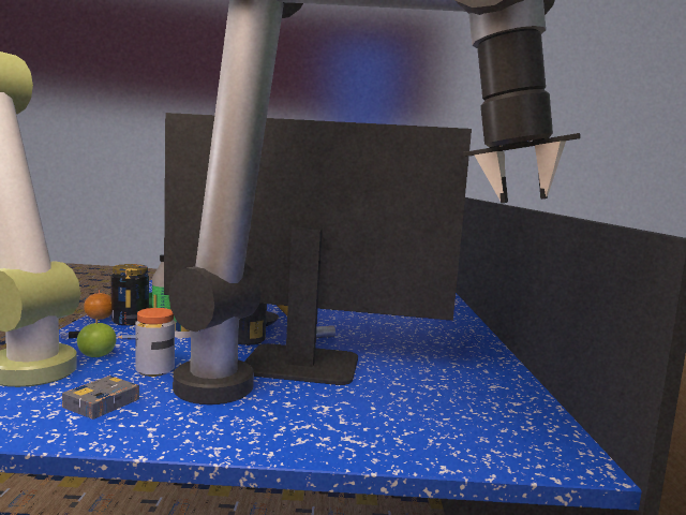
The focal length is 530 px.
Looking at this photo, is the monitor at (331, 225) farther from the camera than the box at (100, 397)? Return a boolean.
Answer:
true
Depth of point (355, 232) from the viewer, in cm? Just the number.
Answer:
100.9
Could you check if the jar at (129, 293) is closer to the camera than 300 centimetres? Return a boolean.
Answer:
true
